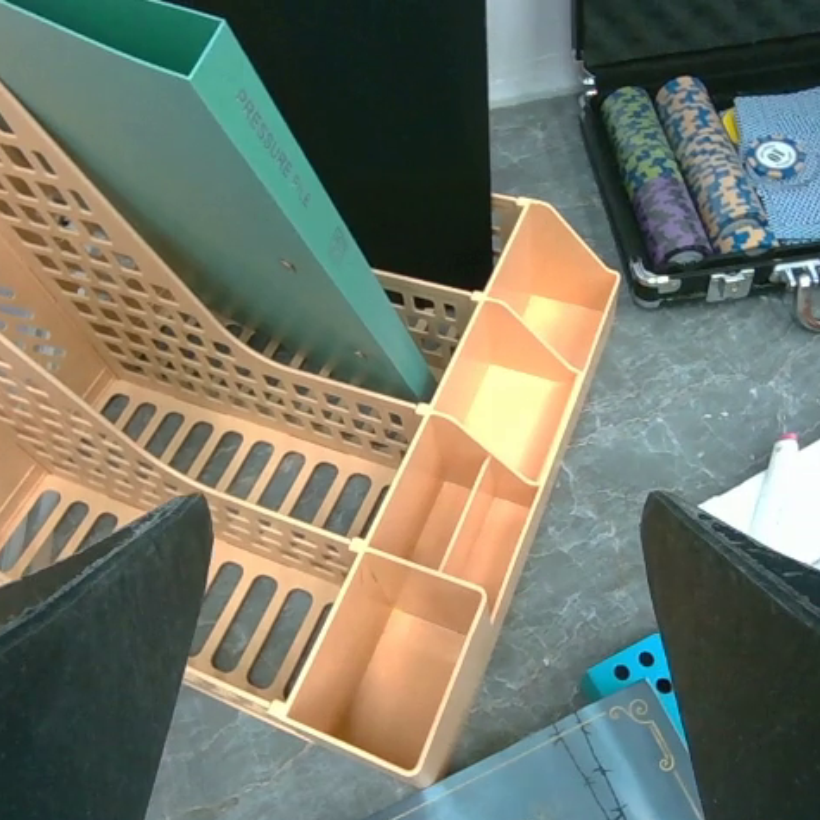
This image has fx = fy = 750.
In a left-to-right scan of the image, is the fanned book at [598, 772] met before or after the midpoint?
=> After
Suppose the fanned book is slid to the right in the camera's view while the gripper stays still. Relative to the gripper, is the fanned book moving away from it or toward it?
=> Away from it
